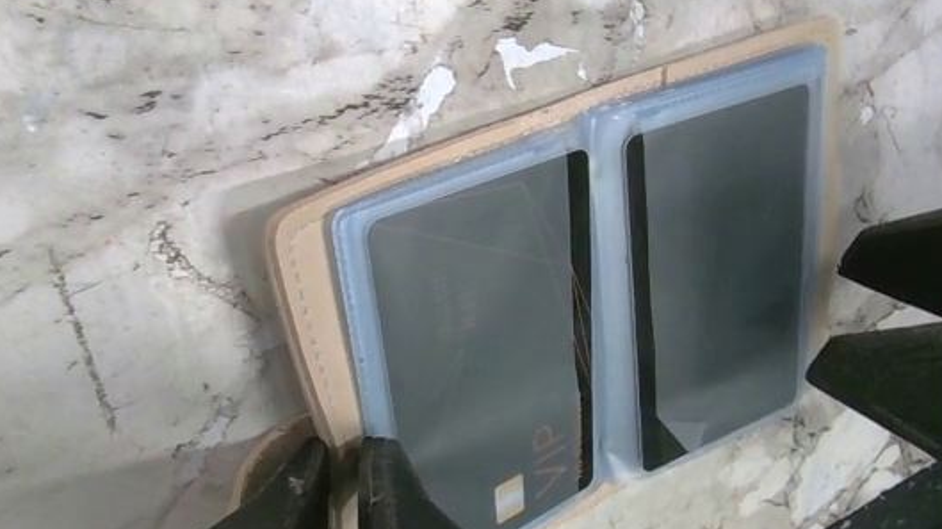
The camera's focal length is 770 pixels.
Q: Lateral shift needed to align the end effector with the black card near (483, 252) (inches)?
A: Right by 1.1 inches.
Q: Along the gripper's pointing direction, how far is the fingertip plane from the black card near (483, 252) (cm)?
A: 3.5 centimeters.
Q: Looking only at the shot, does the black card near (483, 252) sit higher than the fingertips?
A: Yes.
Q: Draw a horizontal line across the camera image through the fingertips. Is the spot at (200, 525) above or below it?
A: Below.
